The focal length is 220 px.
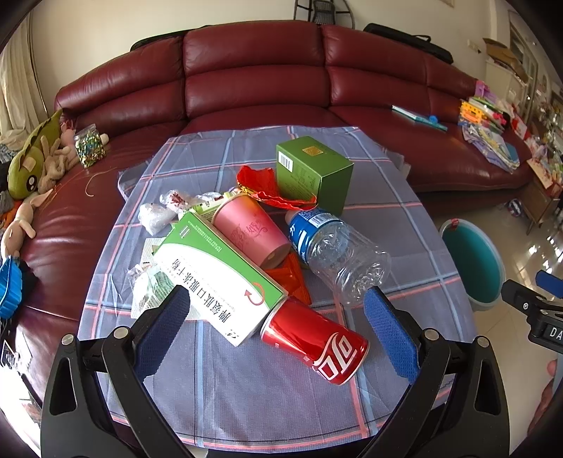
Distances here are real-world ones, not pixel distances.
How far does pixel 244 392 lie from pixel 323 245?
176 millimetres

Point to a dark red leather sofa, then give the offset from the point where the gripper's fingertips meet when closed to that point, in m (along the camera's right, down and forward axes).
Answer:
[253, 81], offset (-0.098, -0.727, 0.714)

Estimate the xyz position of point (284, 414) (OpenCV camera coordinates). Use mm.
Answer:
(9, 186, 158)

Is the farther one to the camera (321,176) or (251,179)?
(251,179)

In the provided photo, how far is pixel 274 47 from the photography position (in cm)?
77.3

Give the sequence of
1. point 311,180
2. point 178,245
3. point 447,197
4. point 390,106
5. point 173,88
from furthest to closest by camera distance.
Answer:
point 390,106, point 173,88, point 447,197, point 311,180, point 178,245

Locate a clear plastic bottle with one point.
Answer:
(337, 252)

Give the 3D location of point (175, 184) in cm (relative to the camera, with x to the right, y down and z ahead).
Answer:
(-20.3, -9.1, 40.2)

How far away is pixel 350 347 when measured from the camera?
0.158m

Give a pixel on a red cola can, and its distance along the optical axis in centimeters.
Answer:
(316, 344), 16.4 centimeters

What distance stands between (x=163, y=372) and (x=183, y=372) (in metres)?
0.026

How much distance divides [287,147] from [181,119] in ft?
2.844

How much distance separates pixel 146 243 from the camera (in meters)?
0.301

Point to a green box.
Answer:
(312, 174)

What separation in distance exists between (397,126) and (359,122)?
184mm

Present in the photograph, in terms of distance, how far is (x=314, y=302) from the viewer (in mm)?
243

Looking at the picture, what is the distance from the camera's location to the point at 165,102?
0.816 metres

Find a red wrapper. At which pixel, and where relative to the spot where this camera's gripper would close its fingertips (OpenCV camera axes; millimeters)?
(264, 183), offset (-18, -112, 232)

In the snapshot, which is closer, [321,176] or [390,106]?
[321,176]

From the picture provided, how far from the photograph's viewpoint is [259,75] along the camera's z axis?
839mm

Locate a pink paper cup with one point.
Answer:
(252, 229)

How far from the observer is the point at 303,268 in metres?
0.268

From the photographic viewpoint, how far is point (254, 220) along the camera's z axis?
0.818 feet
